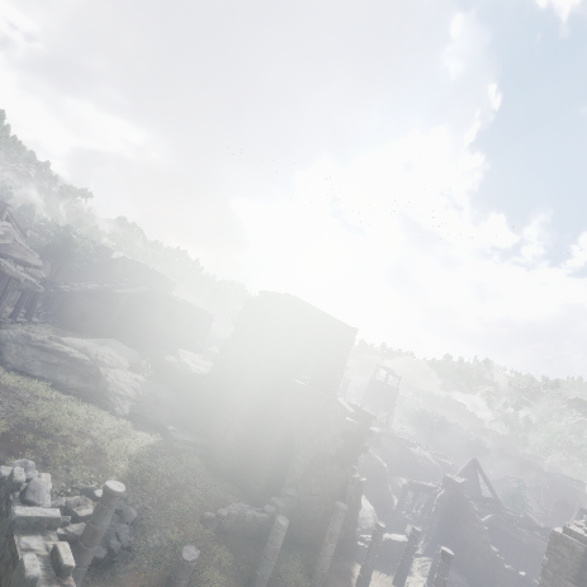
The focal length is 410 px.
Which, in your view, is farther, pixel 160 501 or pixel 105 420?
pixel 105 420

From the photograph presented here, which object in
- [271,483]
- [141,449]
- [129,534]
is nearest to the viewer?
[129,534]

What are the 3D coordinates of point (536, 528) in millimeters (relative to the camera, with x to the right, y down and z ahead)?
(19173, 18275, 31999)

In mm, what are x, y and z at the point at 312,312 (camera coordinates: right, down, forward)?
(1324, 1162, 25875)

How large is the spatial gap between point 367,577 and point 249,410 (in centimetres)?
977

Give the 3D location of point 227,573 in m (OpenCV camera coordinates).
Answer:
(-2.32, 10.30, 16.32)

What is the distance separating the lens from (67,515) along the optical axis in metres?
14.7

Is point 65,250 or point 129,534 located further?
point 65,250

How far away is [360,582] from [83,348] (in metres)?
20.3

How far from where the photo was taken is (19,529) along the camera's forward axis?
8026 millimetres

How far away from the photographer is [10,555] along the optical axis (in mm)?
7568

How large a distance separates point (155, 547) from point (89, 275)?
65178 mm

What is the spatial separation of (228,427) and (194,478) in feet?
13.4

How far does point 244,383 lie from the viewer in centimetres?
2539

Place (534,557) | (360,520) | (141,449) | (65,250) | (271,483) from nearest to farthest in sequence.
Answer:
(141,449) → (271,483) → (360,520) → (534,557) → (65,250)

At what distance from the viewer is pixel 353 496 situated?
72.9 ft

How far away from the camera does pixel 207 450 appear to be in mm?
25010

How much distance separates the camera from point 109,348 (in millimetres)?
29500

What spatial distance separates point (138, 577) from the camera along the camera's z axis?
1432 centimetres

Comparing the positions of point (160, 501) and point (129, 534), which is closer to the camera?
point (129, 534)

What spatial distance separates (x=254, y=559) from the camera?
17.8m

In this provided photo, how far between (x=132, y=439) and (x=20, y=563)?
14061 millimetres

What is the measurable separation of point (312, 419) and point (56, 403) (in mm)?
12560
